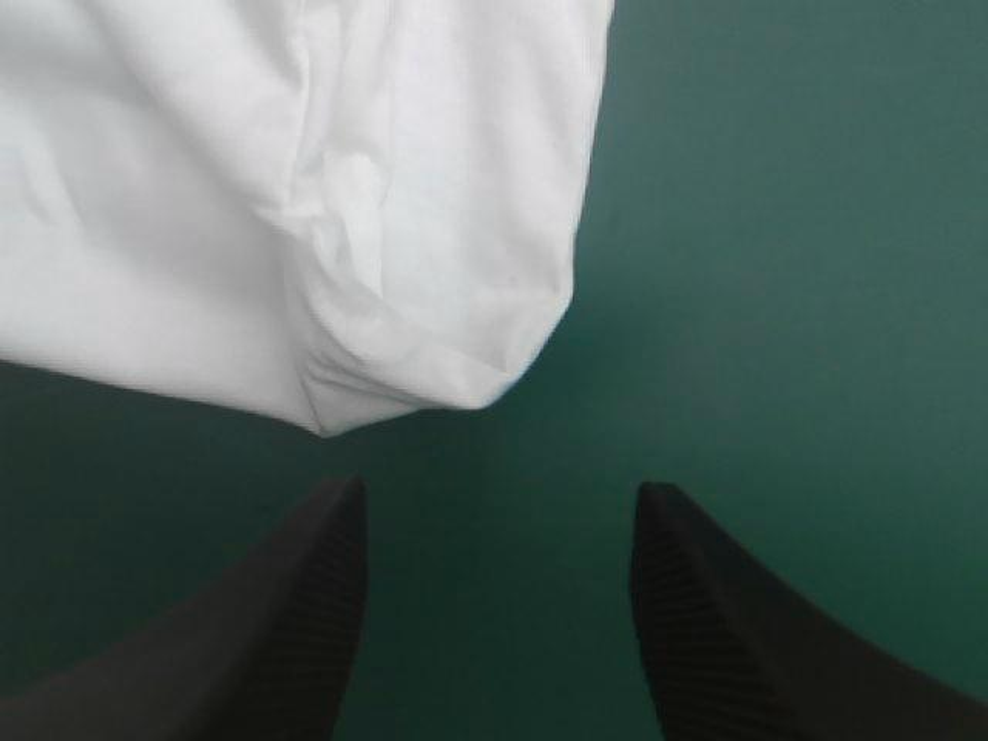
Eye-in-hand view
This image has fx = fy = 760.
Is the cloth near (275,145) positioned less than 17 cm from the arm's fingertips?
Answer: yes
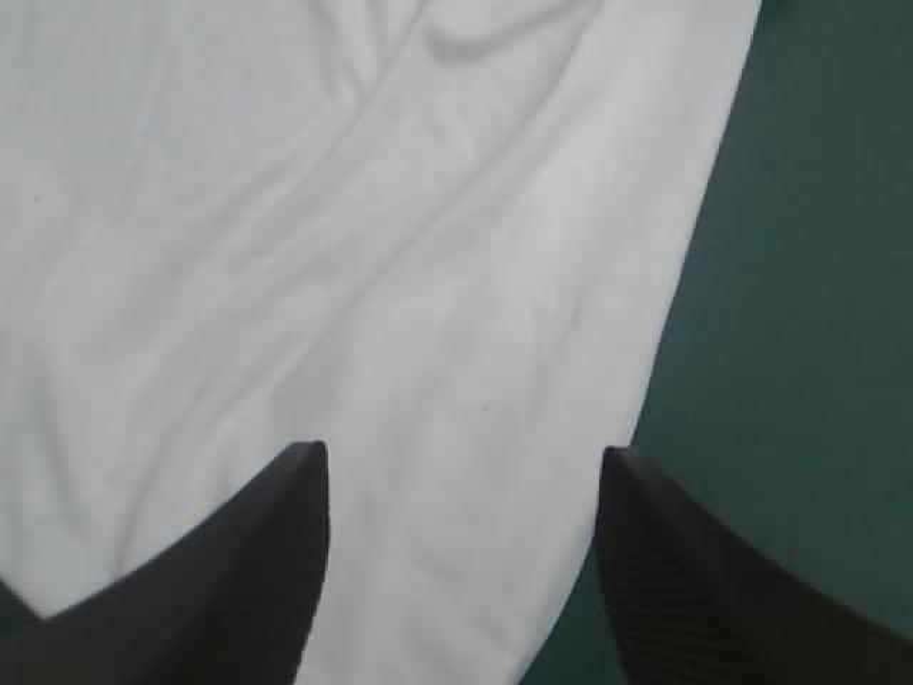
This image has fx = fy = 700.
Is the cloth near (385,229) positioned less than 10 cm from the arm's fingertips?
Answer: no
